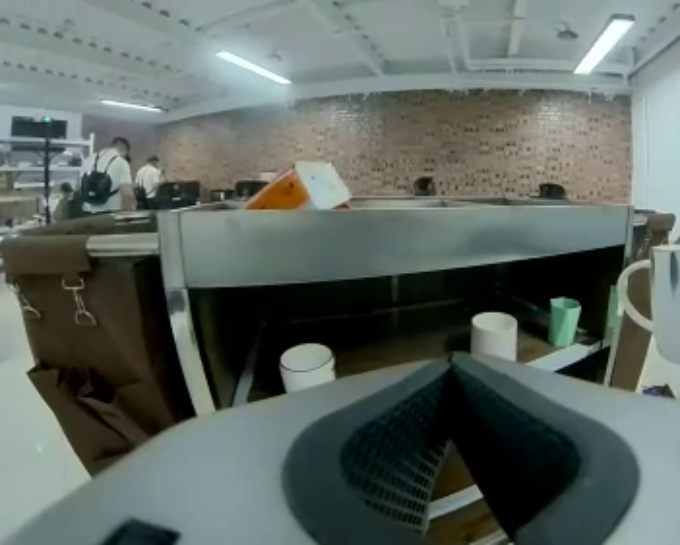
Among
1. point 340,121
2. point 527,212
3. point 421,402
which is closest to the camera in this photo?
point 421,402

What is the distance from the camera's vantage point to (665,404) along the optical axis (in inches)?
1.72

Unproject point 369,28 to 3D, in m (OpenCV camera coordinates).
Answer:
(0.124, -2.588, 2.521)

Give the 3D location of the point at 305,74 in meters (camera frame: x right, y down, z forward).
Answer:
(-0.655, -2.697, 3.668)

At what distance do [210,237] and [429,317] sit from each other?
0.592 m

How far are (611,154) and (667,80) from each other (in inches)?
48.65

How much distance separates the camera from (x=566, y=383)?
0.232ft

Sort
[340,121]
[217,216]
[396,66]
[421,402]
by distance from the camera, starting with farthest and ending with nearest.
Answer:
1. [340,121]
2. [396,66]
3. [217,216]
4. [421,402]

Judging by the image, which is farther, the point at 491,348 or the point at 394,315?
the point at 394,315

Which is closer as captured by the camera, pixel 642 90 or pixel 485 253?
pixel 485 253

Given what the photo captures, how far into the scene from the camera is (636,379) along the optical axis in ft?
1.877

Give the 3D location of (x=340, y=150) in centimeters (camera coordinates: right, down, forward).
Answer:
(-6.4, -166.4, 389.5)

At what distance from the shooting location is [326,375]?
426mm

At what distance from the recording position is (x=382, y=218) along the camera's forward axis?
32.0 centimetres

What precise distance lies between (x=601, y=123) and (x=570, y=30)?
1.742m

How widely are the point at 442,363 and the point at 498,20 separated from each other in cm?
306.1

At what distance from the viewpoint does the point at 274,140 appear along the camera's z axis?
4.222 metres

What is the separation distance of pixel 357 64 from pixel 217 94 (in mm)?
2361

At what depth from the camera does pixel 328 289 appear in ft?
2.653

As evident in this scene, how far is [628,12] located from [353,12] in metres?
2.755

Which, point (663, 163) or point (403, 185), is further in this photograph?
point (403, 185)

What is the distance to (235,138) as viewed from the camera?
4.471 metres

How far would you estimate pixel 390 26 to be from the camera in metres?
2.428
